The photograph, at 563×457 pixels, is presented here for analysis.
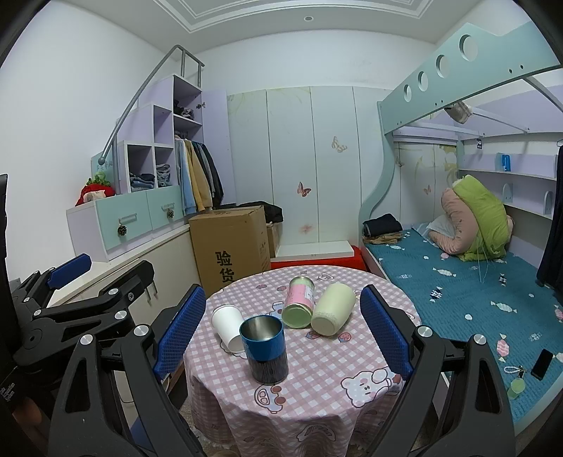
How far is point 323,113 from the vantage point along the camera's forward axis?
170.7 centimetres

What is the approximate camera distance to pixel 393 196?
5.876ft

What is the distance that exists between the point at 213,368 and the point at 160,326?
0.35 metres

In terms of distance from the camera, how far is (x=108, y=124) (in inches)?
41.71

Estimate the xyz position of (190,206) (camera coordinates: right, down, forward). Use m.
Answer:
(-0.626, -0.152, 1.421)

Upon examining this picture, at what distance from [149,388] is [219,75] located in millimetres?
2363

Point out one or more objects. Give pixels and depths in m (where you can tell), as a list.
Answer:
- pink canister (299,302): 0.440 m
- round table (334,393): 0.261 m
- phone (542,364)
- white paper cup (227,324): 0.390 m
- blue metal cup (266,347): 0.274 m
- cream cup (333,309): 0.397 m

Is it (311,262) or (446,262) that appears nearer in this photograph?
(446,262)

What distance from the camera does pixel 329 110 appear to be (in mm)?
1696

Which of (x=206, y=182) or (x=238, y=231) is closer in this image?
(x=238, y=231)

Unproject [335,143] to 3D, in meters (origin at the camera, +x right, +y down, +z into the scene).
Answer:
(0.476, -0.742, 1.763)

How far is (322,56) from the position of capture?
1568 millimetres

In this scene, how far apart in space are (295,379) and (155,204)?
3.973 feet

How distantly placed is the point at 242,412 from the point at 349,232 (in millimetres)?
1843

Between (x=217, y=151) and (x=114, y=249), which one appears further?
(x=217, y=151)

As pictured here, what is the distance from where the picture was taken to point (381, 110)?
1563 mm

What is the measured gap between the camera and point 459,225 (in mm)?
1135

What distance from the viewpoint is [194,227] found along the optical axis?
4.301 feet
